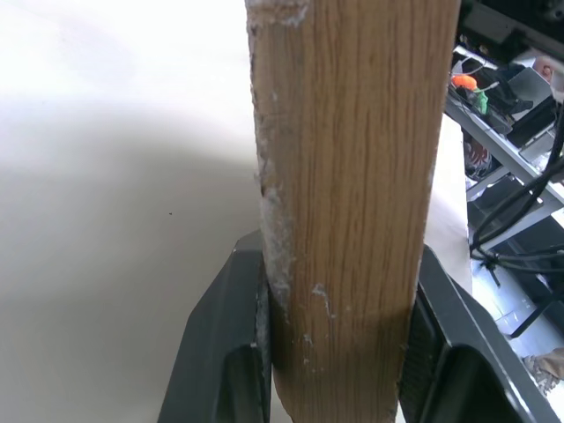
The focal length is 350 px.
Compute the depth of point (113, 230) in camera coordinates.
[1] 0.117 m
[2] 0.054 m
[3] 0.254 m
1
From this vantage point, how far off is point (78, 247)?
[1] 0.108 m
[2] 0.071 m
1
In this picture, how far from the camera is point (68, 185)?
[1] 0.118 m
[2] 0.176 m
1
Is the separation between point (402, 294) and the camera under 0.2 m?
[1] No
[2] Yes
2
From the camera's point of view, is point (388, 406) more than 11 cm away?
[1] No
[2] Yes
1
